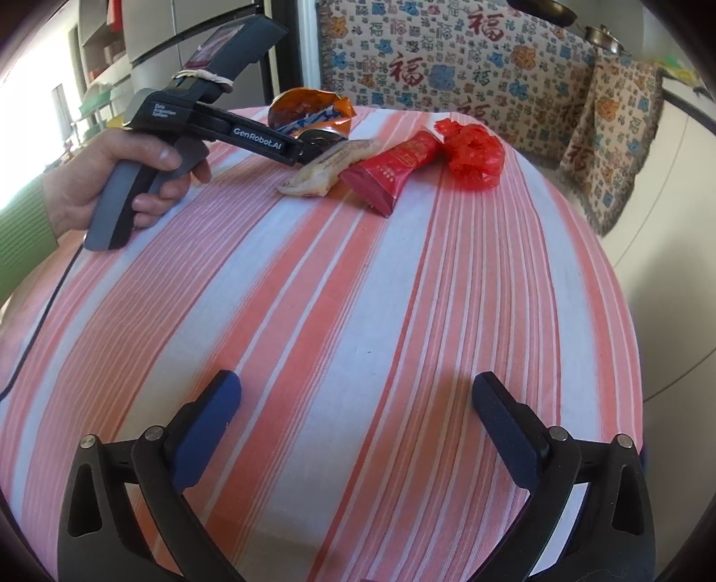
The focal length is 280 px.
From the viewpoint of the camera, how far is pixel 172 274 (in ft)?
0.450

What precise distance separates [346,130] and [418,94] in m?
0.771

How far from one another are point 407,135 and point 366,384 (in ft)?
0.845

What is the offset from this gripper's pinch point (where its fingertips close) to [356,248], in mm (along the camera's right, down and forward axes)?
(-1, -62, 18)

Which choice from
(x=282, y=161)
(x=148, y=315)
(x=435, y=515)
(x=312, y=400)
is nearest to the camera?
(x=435, y=515)

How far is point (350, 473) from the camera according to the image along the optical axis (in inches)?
3.23

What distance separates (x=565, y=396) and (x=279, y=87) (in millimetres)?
1065

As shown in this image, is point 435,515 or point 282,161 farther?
point 282,161

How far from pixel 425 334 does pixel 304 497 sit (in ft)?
0.269

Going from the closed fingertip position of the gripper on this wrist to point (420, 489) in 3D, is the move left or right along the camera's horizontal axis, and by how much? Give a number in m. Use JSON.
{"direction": "right", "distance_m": 0.022}

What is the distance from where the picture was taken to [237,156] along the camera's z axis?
231 millimetres

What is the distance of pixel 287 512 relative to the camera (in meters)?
0.072

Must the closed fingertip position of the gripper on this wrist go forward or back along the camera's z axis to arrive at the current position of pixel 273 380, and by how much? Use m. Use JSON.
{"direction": "back", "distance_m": 0.026}

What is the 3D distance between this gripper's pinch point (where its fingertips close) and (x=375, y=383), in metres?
0.027

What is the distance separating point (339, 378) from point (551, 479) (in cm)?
8.3

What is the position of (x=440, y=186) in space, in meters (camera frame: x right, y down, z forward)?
(0.063, -0.082, 0.188)

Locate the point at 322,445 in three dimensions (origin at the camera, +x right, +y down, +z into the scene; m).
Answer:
(-0.012, 0.054, 0.089)

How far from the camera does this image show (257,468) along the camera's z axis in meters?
0.082

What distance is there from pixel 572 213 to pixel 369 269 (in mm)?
196

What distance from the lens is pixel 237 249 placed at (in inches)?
5.83

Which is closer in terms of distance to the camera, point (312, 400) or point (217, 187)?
point (312, 400)

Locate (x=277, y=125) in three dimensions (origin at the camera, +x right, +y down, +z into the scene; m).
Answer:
(-0.069, -0.152, 0.203)

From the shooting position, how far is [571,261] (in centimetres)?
14.1

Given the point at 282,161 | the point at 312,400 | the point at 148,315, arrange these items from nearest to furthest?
the point at 312,400 < the point at 148,315 < the point at 282,161

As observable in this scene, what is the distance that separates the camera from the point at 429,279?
5.28 inches

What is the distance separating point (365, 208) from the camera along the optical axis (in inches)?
6.66

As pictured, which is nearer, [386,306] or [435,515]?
[435,515]
